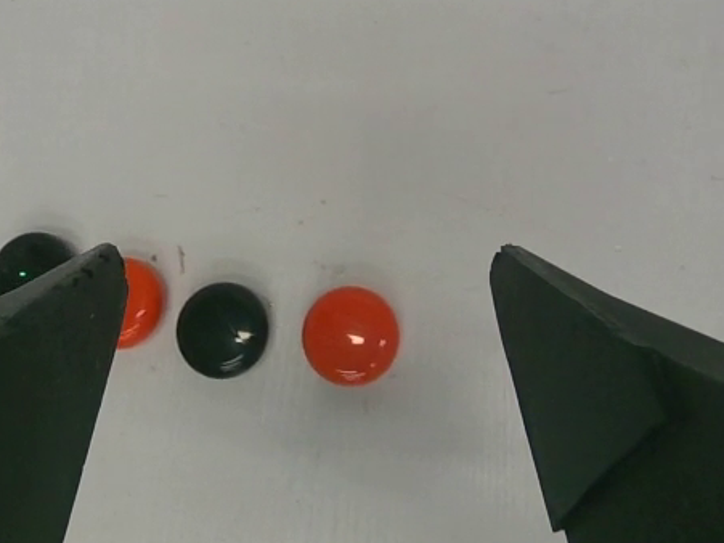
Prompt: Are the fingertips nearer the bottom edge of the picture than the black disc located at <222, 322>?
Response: no

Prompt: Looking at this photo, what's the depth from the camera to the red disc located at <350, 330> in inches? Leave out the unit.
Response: 12.1

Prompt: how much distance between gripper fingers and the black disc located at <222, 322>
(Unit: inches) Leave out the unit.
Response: 7.2

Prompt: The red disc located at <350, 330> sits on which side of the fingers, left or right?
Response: right

